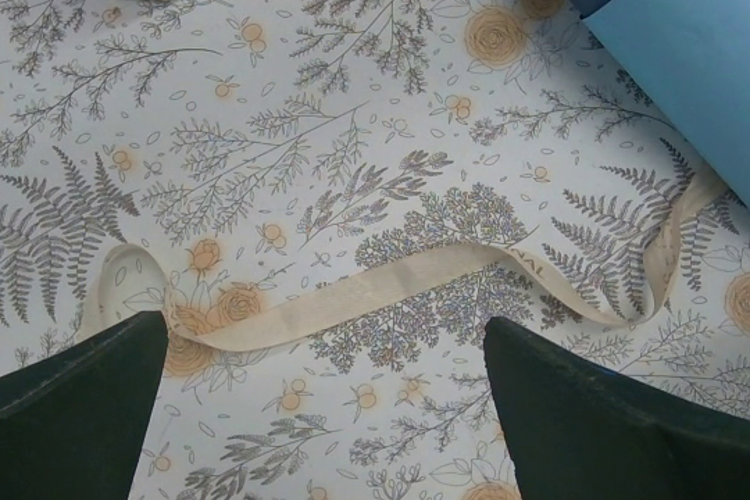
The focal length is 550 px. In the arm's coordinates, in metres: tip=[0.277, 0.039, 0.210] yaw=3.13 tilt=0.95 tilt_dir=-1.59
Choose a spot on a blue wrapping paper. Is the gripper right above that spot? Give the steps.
Blue wrapping paper: pixel (682, 3)
Going straight down, the gripper lands at: (326, 313)
Gap right in the image ≈ 0.180 m
Gap up in the image ≈ 0.159 m
Image right, in the arm's axes = (cos(yaw), sin(yaw)) = (cos(3.13), sin(3.13)) = (-1.000, 0.012)
Image up, in the arm's axes = (-sin(yaw), cos(yaw)) = (-0.012, -1.000)
Move = gap right × image right + gap up × image up = 0.180 × (-1.000, 0.012) + 0.159 × (-0.012, -1.000) = (-0.182, -0.157) m
Target = tip + move = (0.277, 0.039) + (-0.182, -0.157) = (0.095, -0.118) m
Length of the move = √((-0.182)² + (-0.157)²) = 0.240 m
Lined up (within 0.02 m)? 0.240 ≥ 0.02, so no
